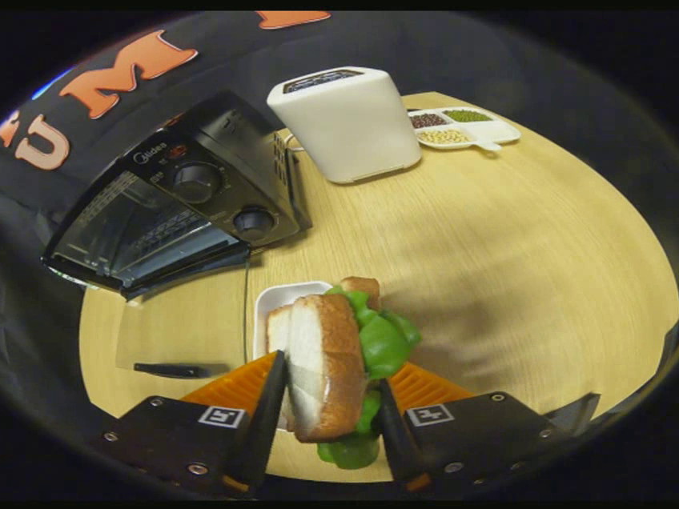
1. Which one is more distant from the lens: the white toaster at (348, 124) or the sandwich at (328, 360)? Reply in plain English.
Given the white toaster at (348, 124) and the sandwich at (328, 360), the farther one from the lens is the white toaster.
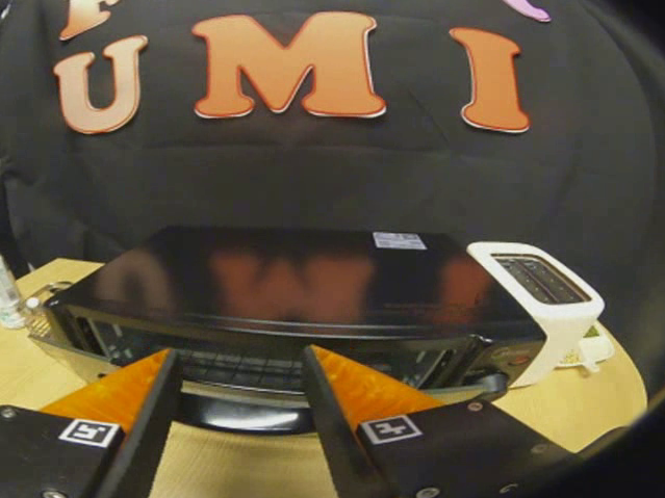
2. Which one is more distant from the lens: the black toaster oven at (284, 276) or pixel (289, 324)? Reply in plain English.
Given the black toaster oven at (284, 276) and pixel (289, 324), the farther one from the lens is the black toaster oven at (284, 276).
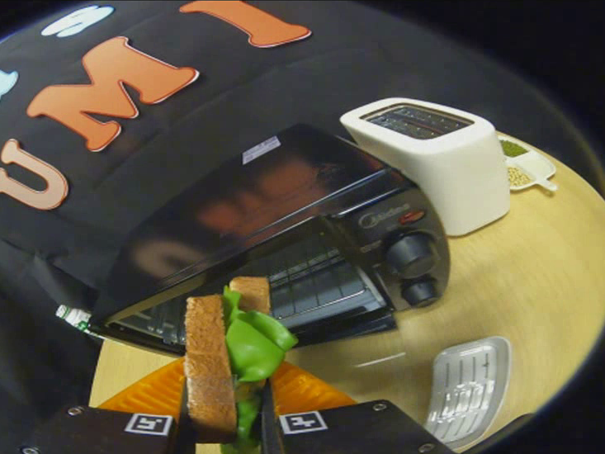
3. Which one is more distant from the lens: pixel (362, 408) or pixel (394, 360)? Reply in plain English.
Given pixel (362, 408) and pixel (394, 360), the farther one from the lens is pixel (394, 360).
